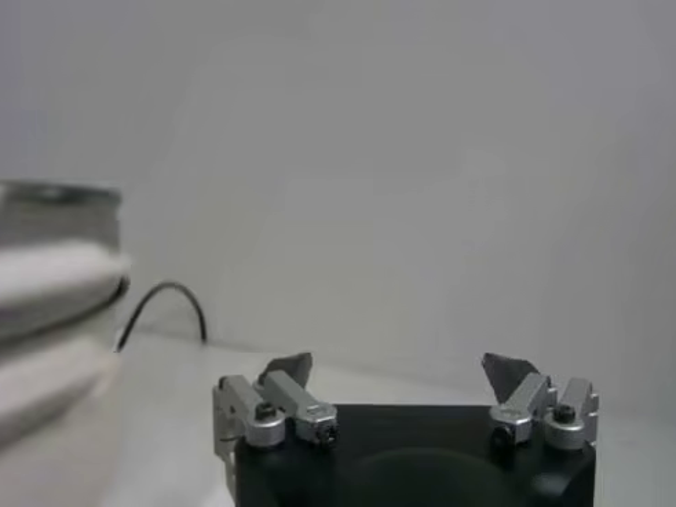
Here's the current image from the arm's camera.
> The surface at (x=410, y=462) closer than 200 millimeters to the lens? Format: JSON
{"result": true}
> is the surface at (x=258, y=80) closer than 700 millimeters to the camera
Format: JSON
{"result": true}
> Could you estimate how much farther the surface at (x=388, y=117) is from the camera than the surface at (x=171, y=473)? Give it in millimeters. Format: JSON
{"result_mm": 158}
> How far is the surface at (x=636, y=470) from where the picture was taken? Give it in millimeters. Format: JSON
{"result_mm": 369}
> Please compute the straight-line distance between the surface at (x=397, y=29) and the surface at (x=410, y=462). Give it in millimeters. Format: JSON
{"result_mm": 484}
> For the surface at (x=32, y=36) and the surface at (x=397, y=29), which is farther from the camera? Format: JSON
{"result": "surface at (x=32, y=36)"}
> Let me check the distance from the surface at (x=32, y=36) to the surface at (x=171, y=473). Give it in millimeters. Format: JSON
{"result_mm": 634}
